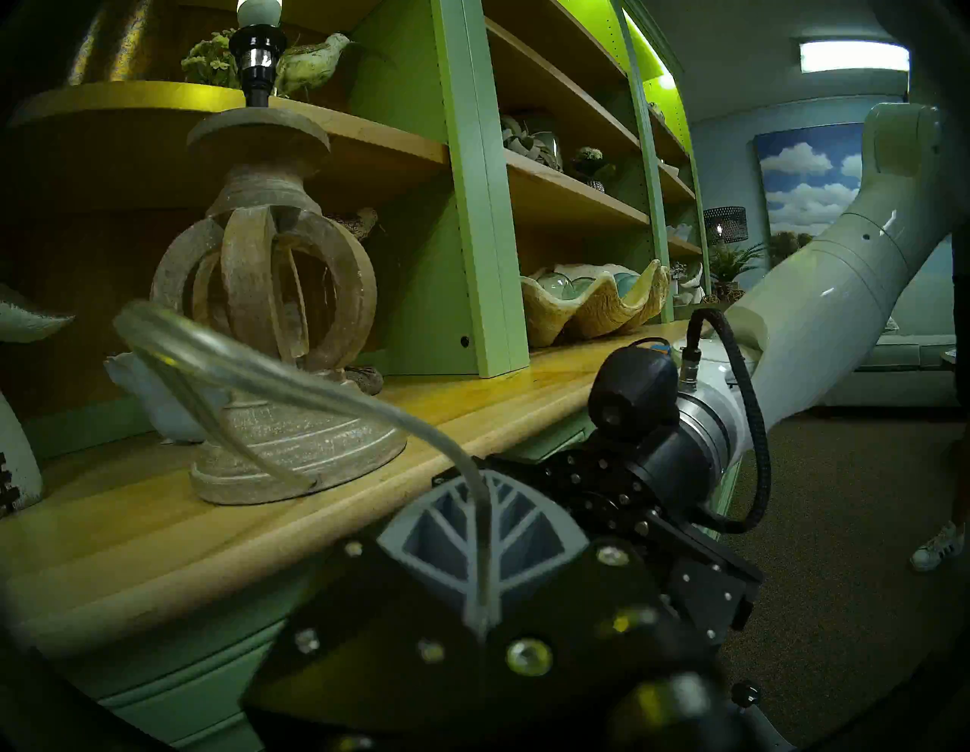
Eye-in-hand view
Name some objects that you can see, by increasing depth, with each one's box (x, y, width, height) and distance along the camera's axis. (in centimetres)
1. wooden table lamp: [151, 107, 254, 397]; 16.8 cm
2. bird figurine: [104, 352, 126, 91]; 29.3 cm
3. green artificial plant: [181, 29, 59, 60]; 33.8 cm
4. bird figurine: [274, 33, 81, 64]; 43.2 cm
5. bird figurine: [327, 207, 51, 36]; 48.5 cm
6. glass ball: [537, 272, 39, 28]; 82.9 cm
7. cloud painting: [754, 123, 109, 129]; 234.6 cm
8. green artificial plant: [709, 243, 56, 41]; 253.3 cm
9. dark lamp shade: [704, 207, 45, 36]; 272.9 cm

